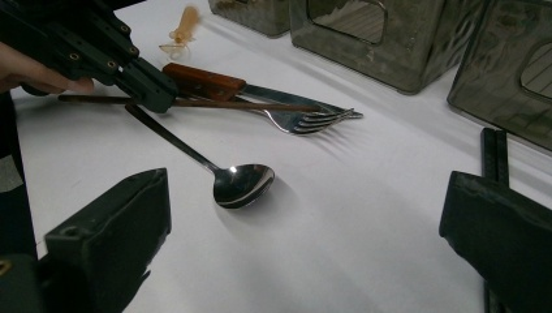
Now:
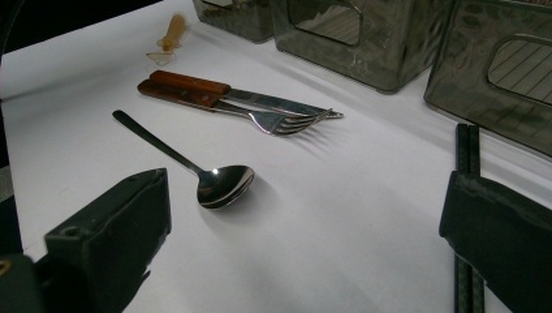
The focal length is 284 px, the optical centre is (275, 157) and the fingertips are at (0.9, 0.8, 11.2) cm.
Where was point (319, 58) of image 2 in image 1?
[337, 55]
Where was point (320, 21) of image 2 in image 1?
[337, 17]
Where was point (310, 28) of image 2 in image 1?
[327, 23]
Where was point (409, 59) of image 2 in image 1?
[433, 59]
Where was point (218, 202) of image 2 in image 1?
[236, 202]
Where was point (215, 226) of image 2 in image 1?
[232, 226]
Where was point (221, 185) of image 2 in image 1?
[240, 185]
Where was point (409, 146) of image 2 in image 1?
[432, 150]
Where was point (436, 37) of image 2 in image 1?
[462, 37]
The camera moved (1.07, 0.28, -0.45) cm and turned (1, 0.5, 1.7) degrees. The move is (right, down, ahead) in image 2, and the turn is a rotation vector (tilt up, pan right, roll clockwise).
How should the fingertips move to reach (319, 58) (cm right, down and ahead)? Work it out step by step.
Same point in image 1: (337, 55)
Lens distortion: small
With the camera's turn undone = (337, 55) rotated by (-1, -0.5, -1.7) degrees = (331, 59)
Parallax in x = 331 − 319 = 12 px
Pixels from centre = 331 − 275 = 56 px
Depth = (focal length × move right − pixels from centre × move ahead) / parallax = (284 × 1.07 − 56 × (-0.45)) / 12 = (303.88 − (-25.2)) / 12 = 329.08 / 12 = 27.4 cm
Right of the camera ≈ 4.3 cm
Down from the camera ≈ -9.7 cm
From the fingertips = (right, down, depth) − fingertips = (4.3, -9.7, 27.4) − (0.9, 0.8, 11.2) = (3.4, -10.5, 16.2) cm
If I closed now, would that point be between the fingertips? no
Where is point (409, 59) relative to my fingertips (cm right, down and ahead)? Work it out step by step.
Same point in image 1: (433, 59)
Lens distortion: small
With the camera's turn undone = (433, 59) rotated by (-1, -0.5, -1.7) degrees = (426, 60)
Parallax in x = 426 − 409 = 17 px
Pixels from centre = 426 − 275 = 151 px
Depth = (focal length × move right − pixels from centre × move ahead) / parallax = (284 × 1.07 − 151 × (-0.45)) / 17 = (303.88 − (-67.95)) / 17 = 371.83 / 17 = 21.9 cm
Right of the camera ≈ 10.5 cm
Down from the camera ≈ -7.6 cm
From the fingertips = (right, down, depth) − fingertips = (10.5, -7.6, 21.9) − (0.9, 0.8, 11.2) = (9.6, -8.4, 10.7) cm
If I closed now, would that point be between the fingertips? no
